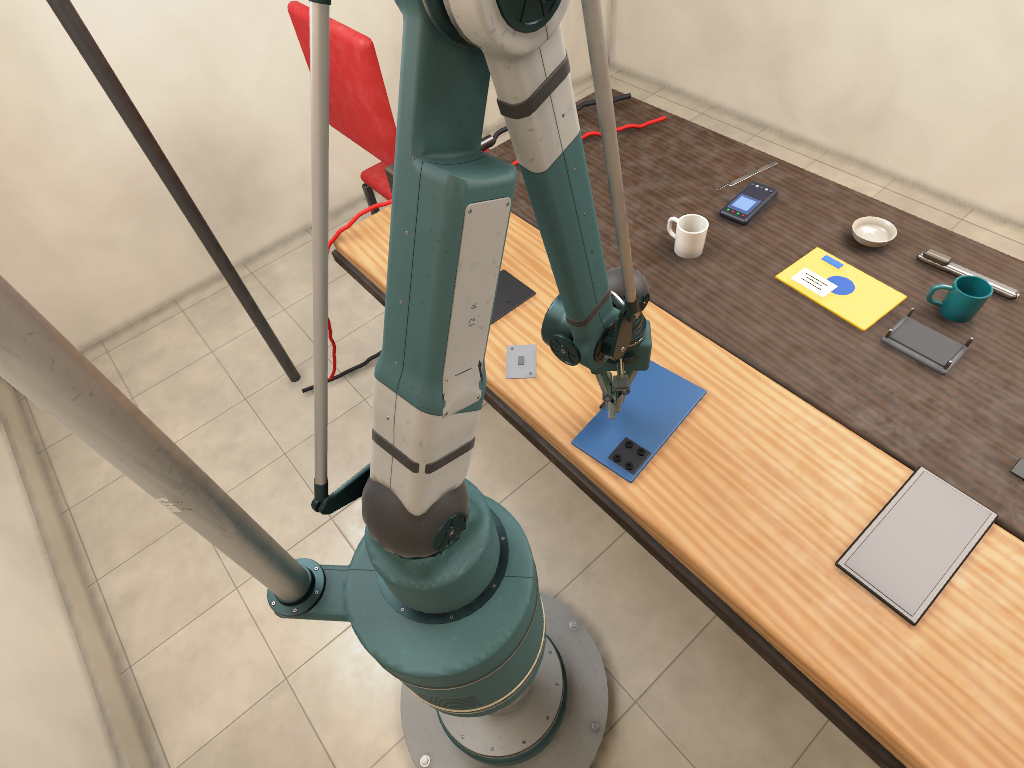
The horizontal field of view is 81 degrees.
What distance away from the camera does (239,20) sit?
7.590ft

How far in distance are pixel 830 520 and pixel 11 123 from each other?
2.75 meters

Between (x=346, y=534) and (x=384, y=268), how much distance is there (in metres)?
0.91

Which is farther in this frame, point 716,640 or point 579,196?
point 716,640

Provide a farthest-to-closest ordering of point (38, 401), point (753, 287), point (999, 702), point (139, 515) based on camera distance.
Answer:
point (139, 515)
point (753, 287)
point (999, 702)
point (38, 401)

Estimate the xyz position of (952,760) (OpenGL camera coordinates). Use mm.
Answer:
(625, -534, -843)

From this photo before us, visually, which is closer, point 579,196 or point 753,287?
point 579,196

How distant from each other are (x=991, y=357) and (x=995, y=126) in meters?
1.77

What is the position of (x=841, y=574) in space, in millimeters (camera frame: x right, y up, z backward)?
(561, -325, -1012)

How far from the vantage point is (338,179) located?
2.98 meters

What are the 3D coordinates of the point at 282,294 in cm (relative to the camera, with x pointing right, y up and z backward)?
(-105.6, 41.2, -273.4)

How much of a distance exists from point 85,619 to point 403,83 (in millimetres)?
2018

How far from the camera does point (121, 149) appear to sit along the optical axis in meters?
2.30

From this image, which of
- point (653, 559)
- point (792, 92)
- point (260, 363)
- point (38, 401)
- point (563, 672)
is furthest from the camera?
point (792, 92)

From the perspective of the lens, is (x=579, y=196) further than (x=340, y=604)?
No

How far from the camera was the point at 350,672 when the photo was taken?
1.71m

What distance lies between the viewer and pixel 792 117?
3026 millimetres

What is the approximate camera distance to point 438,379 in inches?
23.84

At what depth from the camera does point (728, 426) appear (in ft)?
3.97

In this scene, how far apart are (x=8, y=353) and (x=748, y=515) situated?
3.514 ft

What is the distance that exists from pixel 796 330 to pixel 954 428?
13.97 inches

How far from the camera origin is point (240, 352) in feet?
8.31

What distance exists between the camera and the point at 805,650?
37.28 inches
